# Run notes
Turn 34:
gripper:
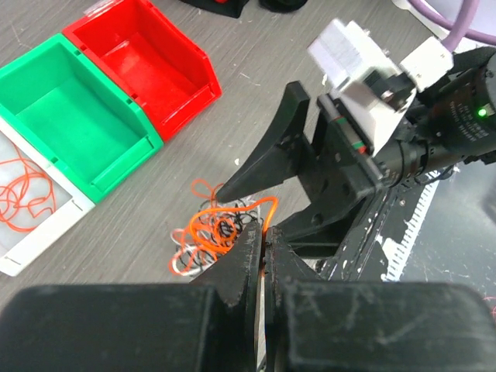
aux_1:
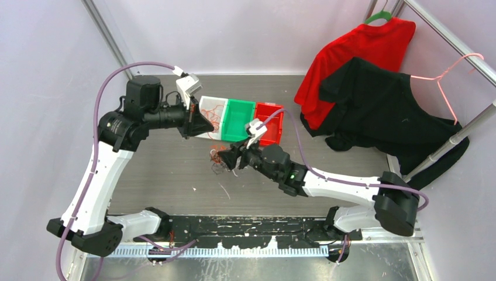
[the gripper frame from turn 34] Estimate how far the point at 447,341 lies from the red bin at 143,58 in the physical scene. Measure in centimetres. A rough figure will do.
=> Approximately 58 centimeters.
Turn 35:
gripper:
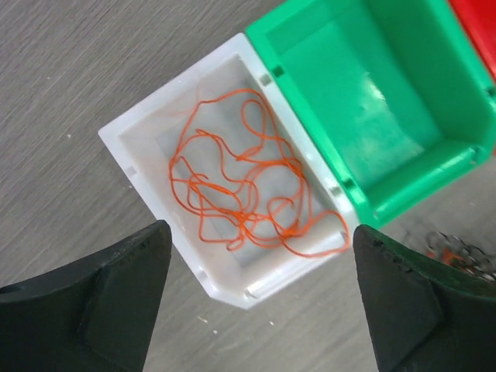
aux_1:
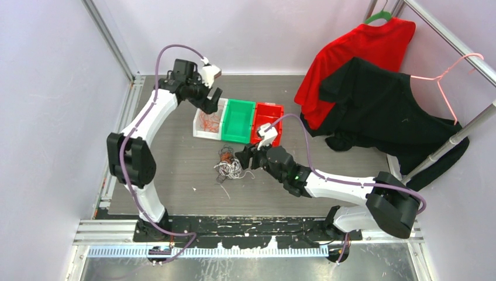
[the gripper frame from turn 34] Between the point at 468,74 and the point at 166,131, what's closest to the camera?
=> The point at 468,74.
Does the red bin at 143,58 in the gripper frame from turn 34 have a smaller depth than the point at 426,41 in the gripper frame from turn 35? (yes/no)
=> No.
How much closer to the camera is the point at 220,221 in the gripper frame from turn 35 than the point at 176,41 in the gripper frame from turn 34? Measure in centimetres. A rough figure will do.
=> 17 centimeters.
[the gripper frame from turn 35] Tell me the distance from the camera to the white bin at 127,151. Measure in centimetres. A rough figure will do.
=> Approximately 24 centimeters.
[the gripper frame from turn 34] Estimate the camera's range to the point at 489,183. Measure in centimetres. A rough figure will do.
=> Approximately 63 centimeters.
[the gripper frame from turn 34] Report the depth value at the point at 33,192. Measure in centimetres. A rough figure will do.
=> Approximately 45 centimeters.
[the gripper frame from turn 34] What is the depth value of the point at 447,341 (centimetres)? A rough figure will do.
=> Approximately 3 centimeters.
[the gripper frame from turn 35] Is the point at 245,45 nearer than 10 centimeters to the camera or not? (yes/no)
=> No.
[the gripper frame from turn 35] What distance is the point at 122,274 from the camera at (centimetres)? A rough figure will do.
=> Approximately 10 centimeters.
